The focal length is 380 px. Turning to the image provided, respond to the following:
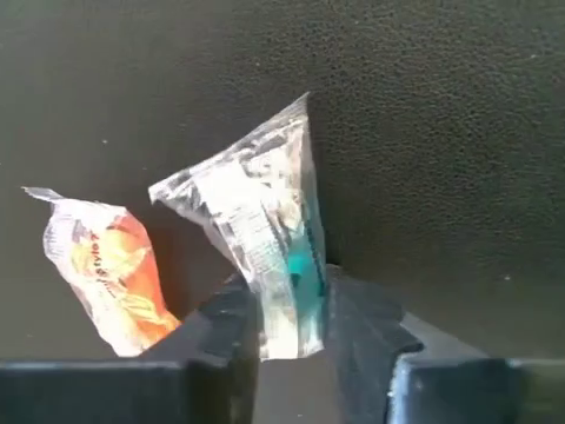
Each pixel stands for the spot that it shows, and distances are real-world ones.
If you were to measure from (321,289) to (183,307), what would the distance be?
41 mm

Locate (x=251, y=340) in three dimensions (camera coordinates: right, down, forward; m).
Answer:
(-0.006, 0.025, 0.074)

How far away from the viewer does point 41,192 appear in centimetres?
10.0

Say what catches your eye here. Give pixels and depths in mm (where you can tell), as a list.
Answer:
- bench (463,118): 81 mm
- red-orange sweet (104,283): 92 mm
- clear sweet (263,230)

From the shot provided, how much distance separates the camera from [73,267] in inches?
3.59

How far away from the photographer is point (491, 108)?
8.0 cm

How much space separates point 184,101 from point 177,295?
0.175ft

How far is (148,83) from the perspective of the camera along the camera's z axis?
0.277 feet

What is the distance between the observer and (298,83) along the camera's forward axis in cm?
8.1

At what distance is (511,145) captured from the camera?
82mm

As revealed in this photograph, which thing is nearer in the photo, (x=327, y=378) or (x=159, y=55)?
(x=159, y=55)

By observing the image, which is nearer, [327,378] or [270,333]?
[270,333]

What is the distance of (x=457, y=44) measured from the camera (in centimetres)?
7.5

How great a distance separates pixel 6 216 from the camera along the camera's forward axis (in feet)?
0.343

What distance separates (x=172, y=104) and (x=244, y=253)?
0.124 ft

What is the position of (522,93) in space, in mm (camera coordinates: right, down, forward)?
(47, -23, 78)

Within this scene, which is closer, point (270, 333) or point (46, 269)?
point (270, 333)

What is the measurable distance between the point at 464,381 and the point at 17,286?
12.8cm
